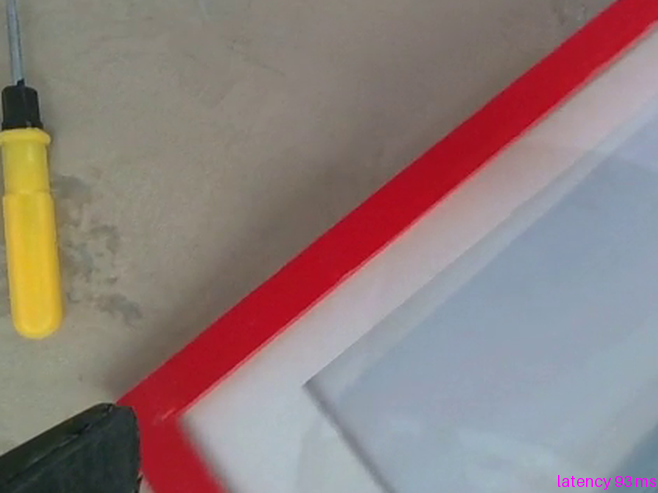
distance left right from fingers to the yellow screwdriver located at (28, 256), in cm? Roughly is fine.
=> left 15 centimeters
